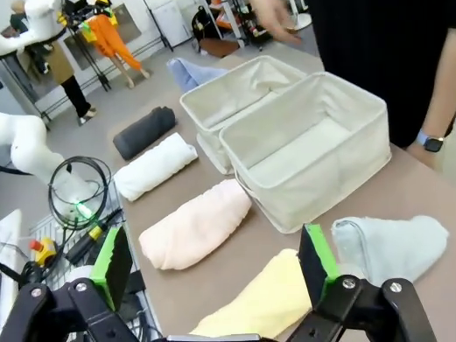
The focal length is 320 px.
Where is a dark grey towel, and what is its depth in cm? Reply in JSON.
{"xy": [151, 127], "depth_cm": 96.3}
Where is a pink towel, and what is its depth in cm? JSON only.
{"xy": [194, 230], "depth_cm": 57.9}
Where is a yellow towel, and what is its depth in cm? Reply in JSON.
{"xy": [274, 300], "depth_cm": 42.1}
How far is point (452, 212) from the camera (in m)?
0.444
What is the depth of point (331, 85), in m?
0.663
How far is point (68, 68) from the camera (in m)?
3.320
